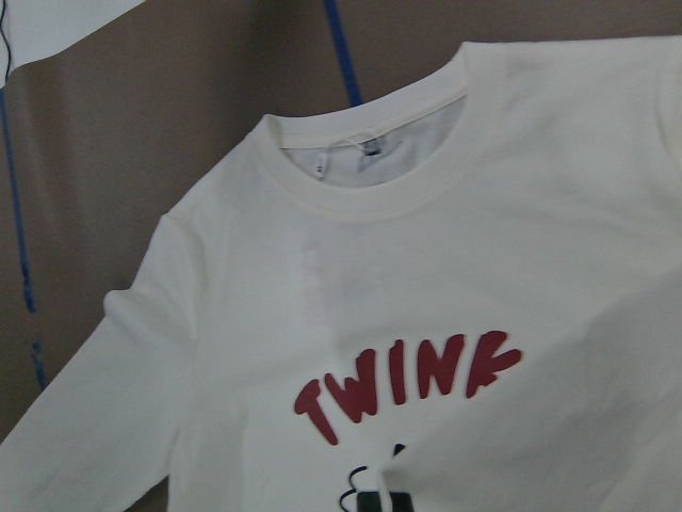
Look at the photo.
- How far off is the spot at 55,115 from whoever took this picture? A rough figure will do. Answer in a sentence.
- Looking through the camera, the spot at 55,115 is about 51 cm away.
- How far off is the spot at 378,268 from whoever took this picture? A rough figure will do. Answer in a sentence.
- Looking through the camera, the spot at 378,268 is about 36 cm away.
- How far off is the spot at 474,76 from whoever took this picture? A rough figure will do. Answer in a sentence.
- Looking through the camera, the spot at 474,76 is about 35 cm away.
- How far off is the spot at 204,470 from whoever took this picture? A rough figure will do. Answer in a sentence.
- Looking through the camera, the spot at 204,470 is about 41 cm away.
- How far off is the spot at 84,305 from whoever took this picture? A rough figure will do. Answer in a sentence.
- Looking through the camera, the spot at 84,305 is about 48 cm away.
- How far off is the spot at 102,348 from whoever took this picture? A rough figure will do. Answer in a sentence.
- Looking through the camera, the spot at 102,348 is about 46 cm away.
